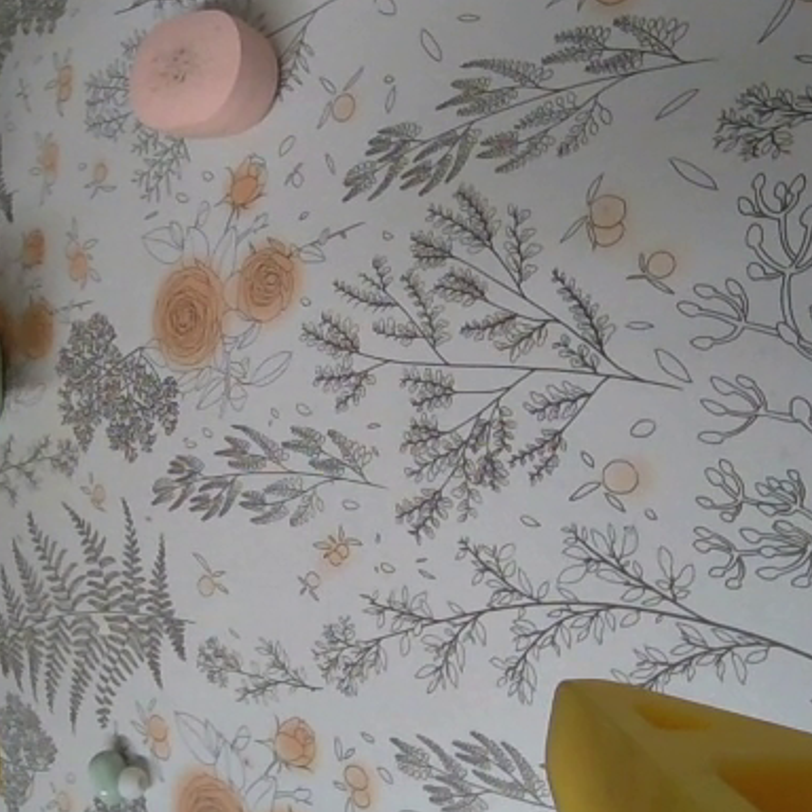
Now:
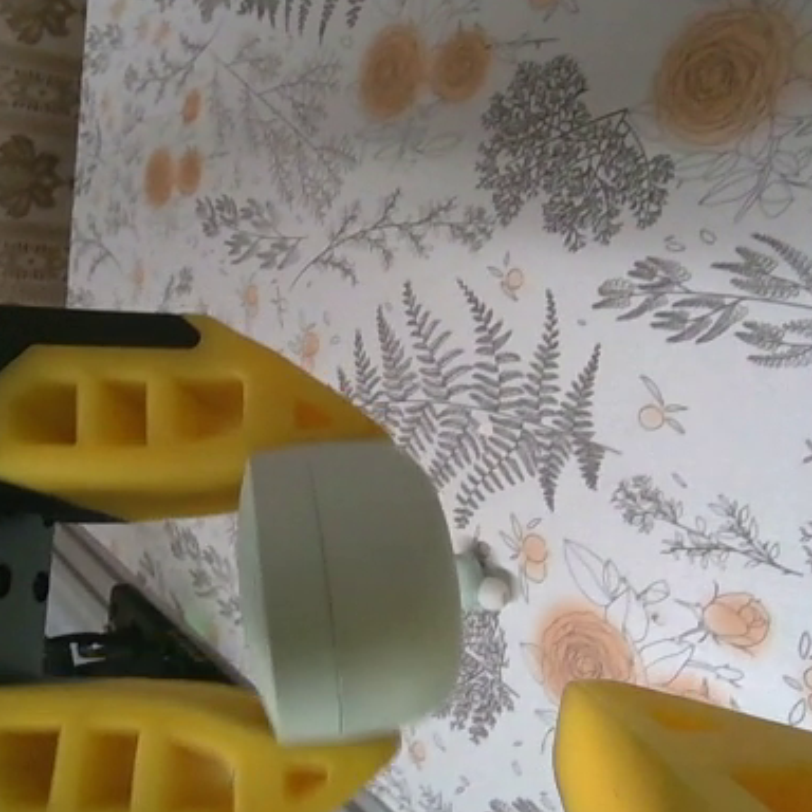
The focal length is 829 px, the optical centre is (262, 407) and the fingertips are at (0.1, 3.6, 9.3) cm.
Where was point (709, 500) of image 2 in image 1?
[255, 644]
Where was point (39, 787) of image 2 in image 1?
out of view
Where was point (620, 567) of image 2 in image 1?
[215, 724]
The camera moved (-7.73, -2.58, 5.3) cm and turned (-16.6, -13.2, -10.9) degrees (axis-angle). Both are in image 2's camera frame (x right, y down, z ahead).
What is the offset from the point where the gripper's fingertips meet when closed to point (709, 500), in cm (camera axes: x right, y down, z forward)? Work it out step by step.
Match in image 1: (255, 644)
Lens distortion: small
With the camera's turn undone = (255, 644) rotated by (16.6, 13.2, 10.9) degrees = (424, 413)
Shift in x = 424 - 709 = -285 px
Pixels from centre = 424 - 262 = 162 px
Depth = (focal length × move right - pixels from centre × move ahead) / shift = (829 × (-7.73) - 162 × 5.3) / (-285) = (-6408.17 - 858.6) / (-285) = -7266.77 / (-285) = 25.5 cm
Right of the camera ≈ 13.9 cm
Down from the camera ≈ 2.9 cm
From the fingertips = (right, down, depth) - fingertips = (13.9, 2.9, 25.5) - (0.1, 3.6, 9.3) = (13.8, -0.7, 16.2) cm
Between the fingers? no
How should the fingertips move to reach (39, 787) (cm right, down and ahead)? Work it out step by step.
Match in image 1: out of view, so can't triangulate
Estimated depth ≈ 10.9 cm
Right of the camera = (x - centre x) × depth / focal length = (39 - 262) × 10.9 / 829 = -2.9 cm
Down from the camera = (y - centre y) × depth / focal length = (787 - 407) × 10.9 / 829 = 5.0 cm
From the fingertips = (right, down, depth) - fingertips = (-2.9, 5.0, 10.9) - (0.1, 3.6, 9.3) = (-3.0, 1.4, 1.6) cm
Between the fingers? no
